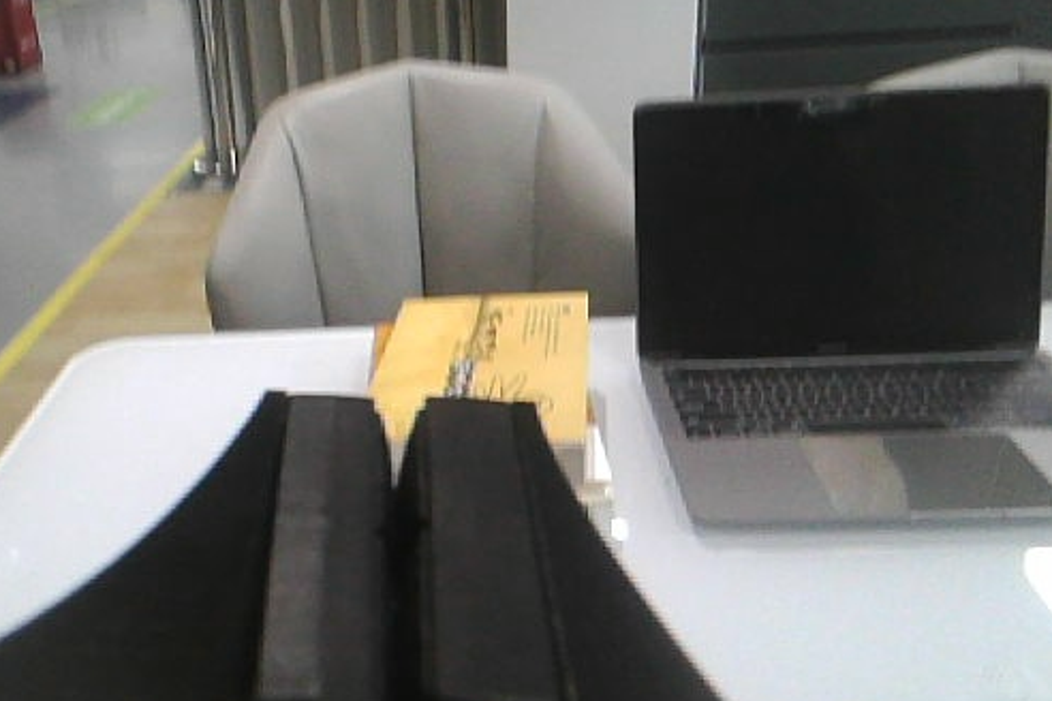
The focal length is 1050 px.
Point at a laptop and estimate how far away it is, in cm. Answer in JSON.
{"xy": [847, 368], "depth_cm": 79.4}
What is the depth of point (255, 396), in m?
0.838
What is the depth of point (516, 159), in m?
1.169
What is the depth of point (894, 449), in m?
0.692
